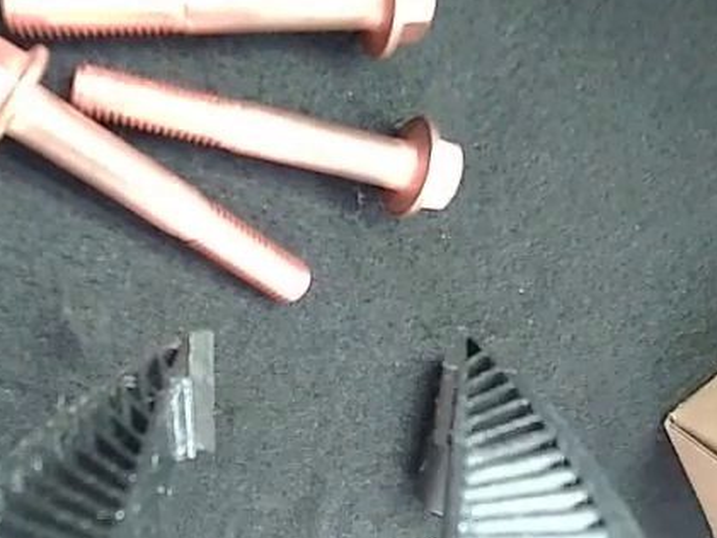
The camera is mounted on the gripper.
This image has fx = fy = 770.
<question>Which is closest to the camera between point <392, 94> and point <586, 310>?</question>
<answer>point <392, 94></answer>
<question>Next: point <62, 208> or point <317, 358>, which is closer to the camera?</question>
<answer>point <62, 208></answer>
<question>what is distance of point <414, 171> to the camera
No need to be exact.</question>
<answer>~6 inches</answer>
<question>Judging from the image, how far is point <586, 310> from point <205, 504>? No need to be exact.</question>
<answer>~4 inches</answer>
